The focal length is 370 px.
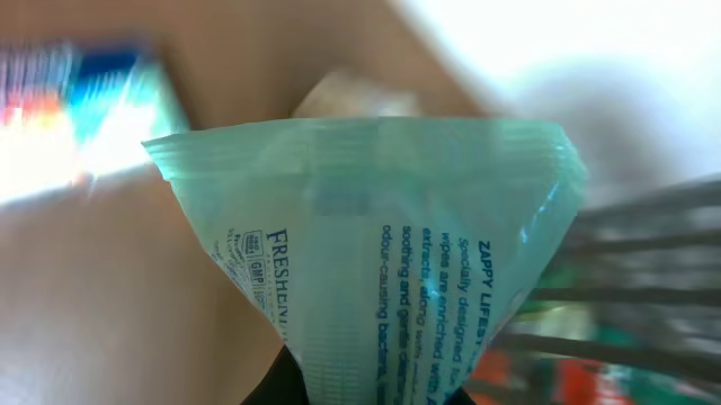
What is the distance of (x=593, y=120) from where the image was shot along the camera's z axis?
0.42 metres

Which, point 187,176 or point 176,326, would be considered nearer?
point 187,176

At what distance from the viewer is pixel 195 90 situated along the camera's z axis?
286mm

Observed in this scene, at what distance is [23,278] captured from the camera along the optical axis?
220 mm

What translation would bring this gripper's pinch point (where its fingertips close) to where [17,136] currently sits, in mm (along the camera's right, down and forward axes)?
(-175, -68, 90)

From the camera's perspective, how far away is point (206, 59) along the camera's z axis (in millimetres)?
295

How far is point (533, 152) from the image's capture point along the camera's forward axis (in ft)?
0.21

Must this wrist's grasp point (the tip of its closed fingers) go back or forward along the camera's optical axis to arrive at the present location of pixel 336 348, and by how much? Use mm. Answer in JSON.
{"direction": "back", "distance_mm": 37}

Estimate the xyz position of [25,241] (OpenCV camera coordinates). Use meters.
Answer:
(-0.208, 0.023, 0.223)

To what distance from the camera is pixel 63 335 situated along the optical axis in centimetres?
22.6

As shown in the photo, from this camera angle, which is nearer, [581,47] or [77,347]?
[77,347]

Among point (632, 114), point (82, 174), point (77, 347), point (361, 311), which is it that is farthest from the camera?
point (632, 114)

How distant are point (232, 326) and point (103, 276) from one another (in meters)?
0.09

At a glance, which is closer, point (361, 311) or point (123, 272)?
point (361, 311)

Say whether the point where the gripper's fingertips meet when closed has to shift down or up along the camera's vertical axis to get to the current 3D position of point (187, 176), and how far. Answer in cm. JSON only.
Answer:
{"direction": "up", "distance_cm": 3.9}

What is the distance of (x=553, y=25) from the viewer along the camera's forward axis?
1.201 ft

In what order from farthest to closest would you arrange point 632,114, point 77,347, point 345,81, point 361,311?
point 632,114, point 345,81, point 77,347, point 361,311

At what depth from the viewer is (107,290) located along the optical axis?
0.788 feet

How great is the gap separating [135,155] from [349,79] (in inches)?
8.41

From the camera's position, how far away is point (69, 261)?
23.2cm

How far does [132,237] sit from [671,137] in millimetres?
516

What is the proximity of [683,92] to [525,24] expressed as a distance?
0.537 ft

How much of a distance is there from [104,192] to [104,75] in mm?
82

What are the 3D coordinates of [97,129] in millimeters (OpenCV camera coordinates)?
(-149, -41, 203)

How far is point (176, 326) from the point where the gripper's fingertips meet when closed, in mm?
215

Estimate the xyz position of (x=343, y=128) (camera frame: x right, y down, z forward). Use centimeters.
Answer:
(-0.4, -1.3, 6.5)
